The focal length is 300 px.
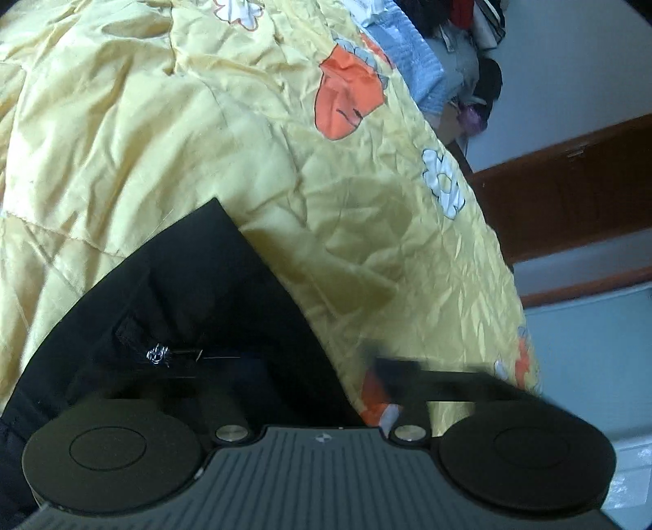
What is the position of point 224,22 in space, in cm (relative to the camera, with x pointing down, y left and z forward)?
(-21.3, 8.4, 18.0)

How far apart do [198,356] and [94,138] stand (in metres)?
0.128

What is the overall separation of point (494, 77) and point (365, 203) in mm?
1923

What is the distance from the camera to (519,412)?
60 mm

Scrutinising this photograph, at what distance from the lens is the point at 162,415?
0.061 metres

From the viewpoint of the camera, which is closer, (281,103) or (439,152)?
(281,103)

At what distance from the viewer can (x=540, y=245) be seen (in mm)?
1977

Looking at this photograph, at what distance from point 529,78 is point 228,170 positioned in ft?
7.099

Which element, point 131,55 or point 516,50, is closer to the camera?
point 131,55

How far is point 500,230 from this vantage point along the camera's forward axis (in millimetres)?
2096

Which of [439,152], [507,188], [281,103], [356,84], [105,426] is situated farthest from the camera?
[507,188]

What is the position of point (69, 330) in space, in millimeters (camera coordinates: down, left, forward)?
(24, 110, 96)

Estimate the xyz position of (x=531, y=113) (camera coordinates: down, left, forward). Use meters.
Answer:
(-1.079, -1.393, 1.477)

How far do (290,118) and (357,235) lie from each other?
10.7 centimetres

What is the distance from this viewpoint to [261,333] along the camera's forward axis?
16.0 centimetres

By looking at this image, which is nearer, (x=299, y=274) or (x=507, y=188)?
(x=299, y=274)

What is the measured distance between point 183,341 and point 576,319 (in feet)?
4.976

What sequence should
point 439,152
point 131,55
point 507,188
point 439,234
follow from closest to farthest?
point 131,55 < point 439,234 < point 439,152 < point 507,188

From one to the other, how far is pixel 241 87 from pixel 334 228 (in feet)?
0.413

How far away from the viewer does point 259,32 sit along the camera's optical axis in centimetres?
20.4

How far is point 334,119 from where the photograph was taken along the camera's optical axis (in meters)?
0.248

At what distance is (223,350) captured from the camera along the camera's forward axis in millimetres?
145

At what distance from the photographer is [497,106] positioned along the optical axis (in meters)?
1.575
